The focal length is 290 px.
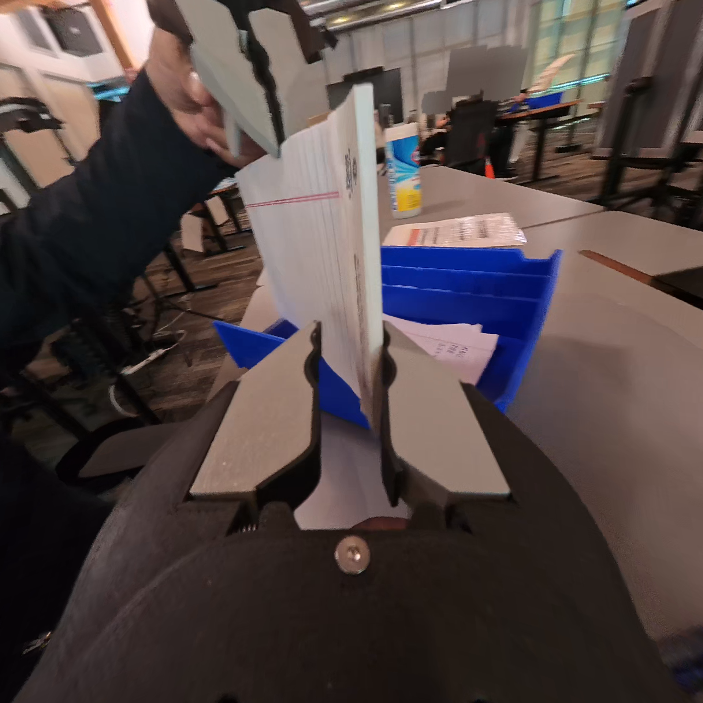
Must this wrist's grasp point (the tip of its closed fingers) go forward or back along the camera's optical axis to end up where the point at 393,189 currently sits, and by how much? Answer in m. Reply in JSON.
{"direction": "forward", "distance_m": 0.651}

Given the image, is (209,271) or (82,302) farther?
(209,271)

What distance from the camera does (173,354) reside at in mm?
2043

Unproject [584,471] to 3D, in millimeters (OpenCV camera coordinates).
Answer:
(171, 88, 216)

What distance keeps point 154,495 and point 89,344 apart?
924 millimetres

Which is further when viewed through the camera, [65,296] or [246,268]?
[246,268]

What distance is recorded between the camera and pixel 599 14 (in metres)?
4.733

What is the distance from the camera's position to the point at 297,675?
0.038 meters

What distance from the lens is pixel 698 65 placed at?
600 millimetres

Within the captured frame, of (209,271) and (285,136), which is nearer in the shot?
(285,136)

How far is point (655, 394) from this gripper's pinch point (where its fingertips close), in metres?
0.286

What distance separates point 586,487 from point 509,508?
0.208 meters

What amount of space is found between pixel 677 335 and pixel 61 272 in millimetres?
652

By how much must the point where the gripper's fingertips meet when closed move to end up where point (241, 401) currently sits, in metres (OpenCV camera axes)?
(-0.032, 0.029, -0.066)

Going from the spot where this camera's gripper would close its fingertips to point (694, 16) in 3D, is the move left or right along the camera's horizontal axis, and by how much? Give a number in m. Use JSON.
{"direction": "right", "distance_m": 0.690}

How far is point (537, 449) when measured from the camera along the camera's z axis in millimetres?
73

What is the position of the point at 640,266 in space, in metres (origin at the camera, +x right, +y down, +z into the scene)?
(0.411, -0.121, 0.419)

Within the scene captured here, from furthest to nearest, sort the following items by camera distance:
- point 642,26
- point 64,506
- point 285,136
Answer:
point 642,26, point 64,506, point 285,136

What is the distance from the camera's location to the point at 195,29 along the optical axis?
0.147 metres

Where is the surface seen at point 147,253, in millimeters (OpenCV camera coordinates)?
(-231, -111, 334)

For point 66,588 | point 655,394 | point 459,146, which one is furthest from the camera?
point 459,146

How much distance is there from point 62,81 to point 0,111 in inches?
170.05

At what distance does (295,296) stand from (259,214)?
0.203 feet

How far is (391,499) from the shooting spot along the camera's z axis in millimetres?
83

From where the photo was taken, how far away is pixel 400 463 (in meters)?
0.070

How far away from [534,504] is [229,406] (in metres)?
0.078

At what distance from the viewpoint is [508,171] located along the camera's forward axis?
14.017 feet
